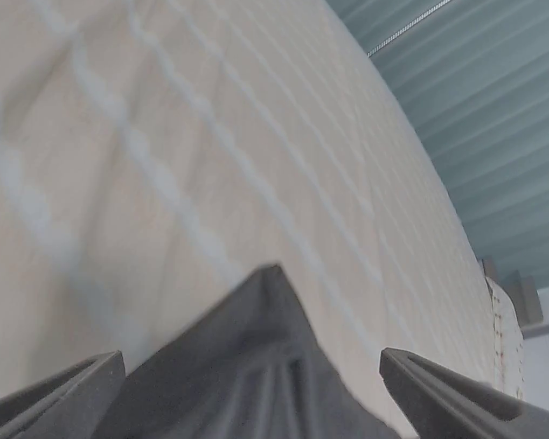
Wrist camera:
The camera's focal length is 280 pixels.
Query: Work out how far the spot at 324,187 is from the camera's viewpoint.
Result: Around 30.4 centimetres
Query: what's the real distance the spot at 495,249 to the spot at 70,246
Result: Around 184.4 centimetres
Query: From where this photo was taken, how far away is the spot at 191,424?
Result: Around 12.0 centimetres
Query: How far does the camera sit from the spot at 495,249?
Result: Around 135.4 centimetres
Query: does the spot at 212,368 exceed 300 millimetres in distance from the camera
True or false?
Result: False
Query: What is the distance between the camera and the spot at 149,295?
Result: Around 13.8 centimetres
